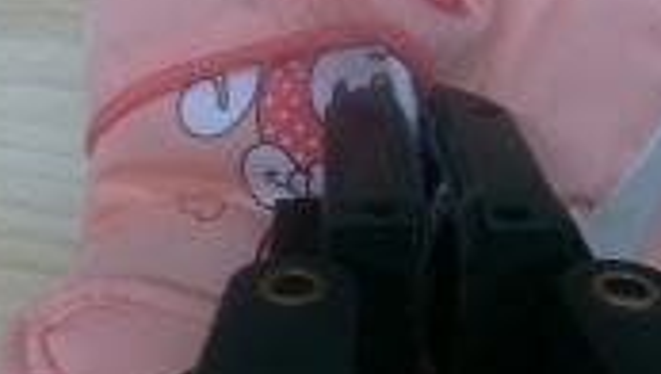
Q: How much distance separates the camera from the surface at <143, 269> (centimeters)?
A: 10.6 cm
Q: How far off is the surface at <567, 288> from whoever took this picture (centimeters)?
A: 7.3 cm
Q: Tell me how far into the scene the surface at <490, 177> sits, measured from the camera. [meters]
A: 0.085 m
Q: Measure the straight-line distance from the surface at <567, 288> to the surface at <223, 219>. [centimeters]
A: 5.3 cm
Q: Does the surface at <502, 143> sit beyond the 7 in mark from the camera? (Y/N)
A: N
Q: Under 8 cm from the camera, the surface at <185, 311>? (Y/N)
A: N
